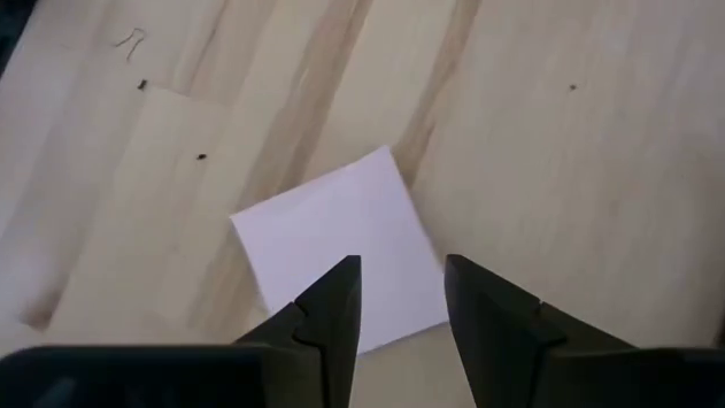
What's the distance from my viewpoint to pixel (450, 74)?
Roughly 0.165 meters.
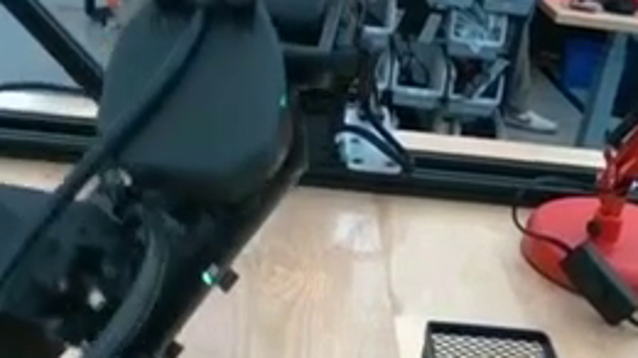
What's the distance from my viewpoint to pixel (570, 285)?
Roughly 0.594 meters.
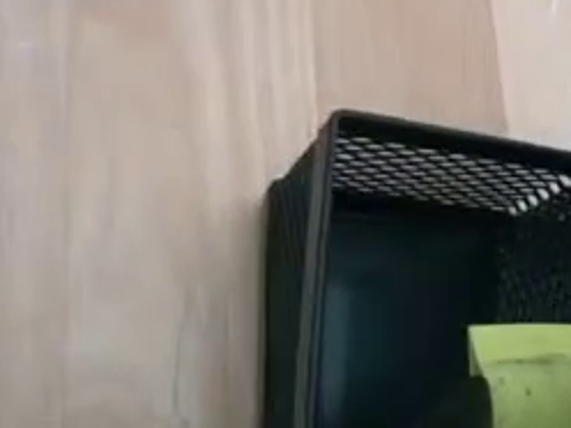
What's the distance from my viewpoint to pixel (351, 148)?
Roughly 0.127 meters.
